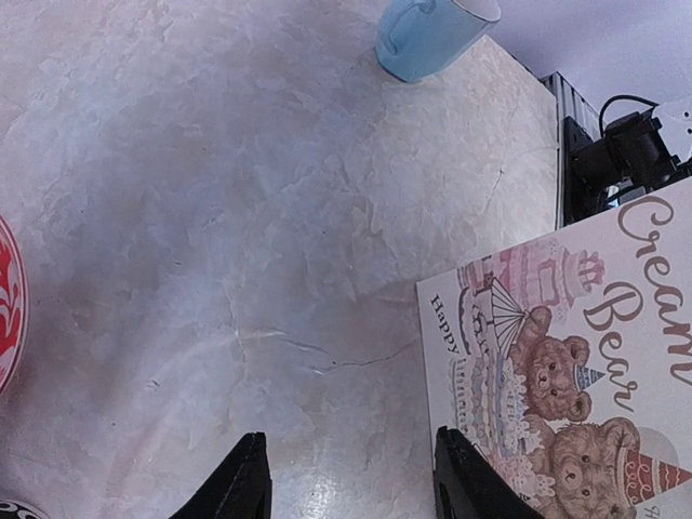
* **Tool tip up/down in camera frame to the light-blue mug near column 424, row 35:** up
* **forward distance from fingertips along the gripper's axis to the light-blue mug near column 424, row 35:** 10.7 in
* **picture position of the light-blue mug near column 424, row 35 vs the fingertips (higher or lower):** higher
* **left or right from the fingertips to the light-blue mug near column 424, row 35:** right
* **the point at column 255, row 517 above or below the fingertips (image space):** below
